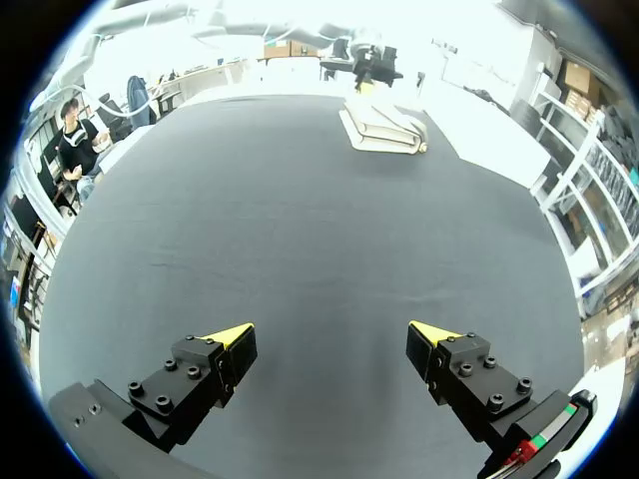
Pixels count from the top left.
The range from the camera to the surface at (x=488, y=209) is 32.5 cm.
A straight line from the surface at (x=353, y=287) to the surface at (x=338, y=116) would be 44.2 cm long.
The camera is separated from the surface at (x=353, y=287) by 21.8 cm.
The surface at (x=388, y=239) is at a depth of 25.8 cm.
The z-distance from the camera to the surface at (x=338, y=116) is 45.7 cm.
